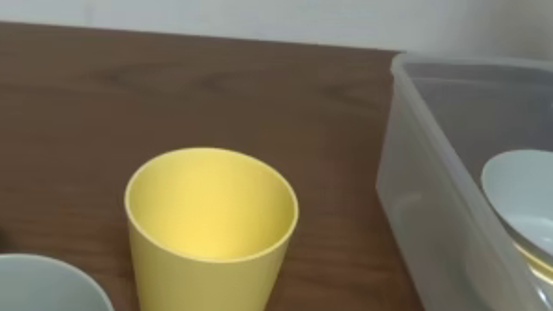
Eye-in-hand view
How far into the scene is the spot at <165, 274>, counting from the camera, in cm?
24.3 cm
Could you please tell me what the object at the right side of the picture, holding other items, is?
It is a translucent plastic bin.
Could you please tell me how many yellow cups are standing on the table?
There is one yellow cup standing on the table.
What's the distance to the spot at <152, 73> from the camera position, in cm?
52.8 cm
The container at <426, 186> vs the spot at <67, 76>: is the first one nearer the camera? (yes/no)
yes
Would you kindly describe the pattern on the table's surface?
The table has a dark brown wood-grain pattern.
